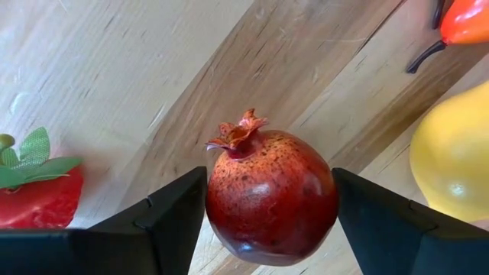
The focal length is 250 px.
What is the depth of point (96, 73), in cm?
9.2
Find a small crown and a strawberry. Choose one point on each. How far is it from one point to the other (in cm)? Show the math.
Small crown: pixel (241, 136), depth ≈ 8.2 cm
Strawberry: pixel (38, 192), depth ≈ 8.8 cm
Difference across the image ≈ 7.6 cm
Depth difference = 8.8 - 8.2 = 0.6 cm
Total distance = sqrt(difference across the image^2 + depth difference^2) = sqrt(7.6^2 + 0.6^2) = 7.6 cm
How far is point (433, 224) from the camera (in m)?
0.061
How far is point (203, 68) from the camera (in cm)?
9.6
